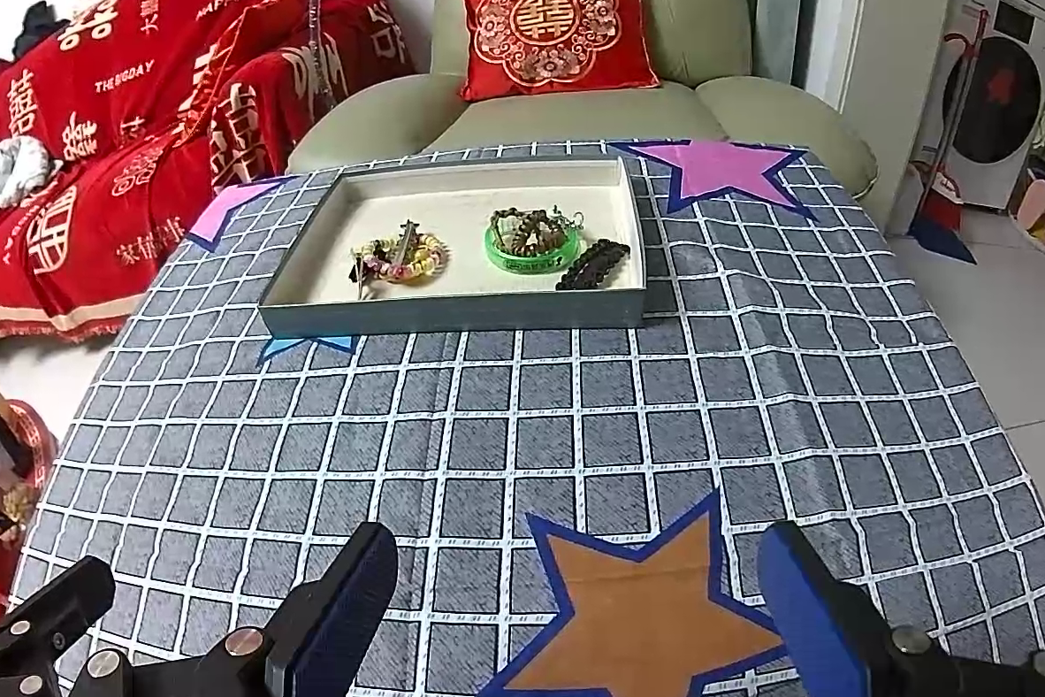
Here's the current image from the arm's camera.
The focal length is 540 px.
is the jewelry seen at [523, 240] thinner than 3.4 centimetres across

No

Of the tray and the jewelry seen at [523, 240], which sits deeper in the scene?

The jewelry

Estimate, in the real 3D scene, the distance from the tray seen at [464, 300] to the jewelry seen at [523, 240]. I need it in cm.

9 centimetres

